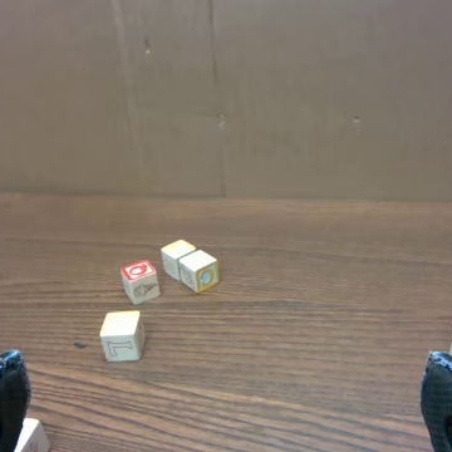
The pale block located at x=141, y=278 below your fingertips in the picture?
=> no
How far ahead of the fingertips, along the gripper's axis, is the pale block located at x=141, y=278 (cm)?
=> 28.3
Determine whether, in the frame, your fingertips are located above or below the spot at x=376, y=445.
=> above
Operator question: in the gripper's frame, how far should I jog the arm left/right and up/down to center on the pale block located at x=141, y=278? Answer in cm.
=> left by 8.4, down by 15.1
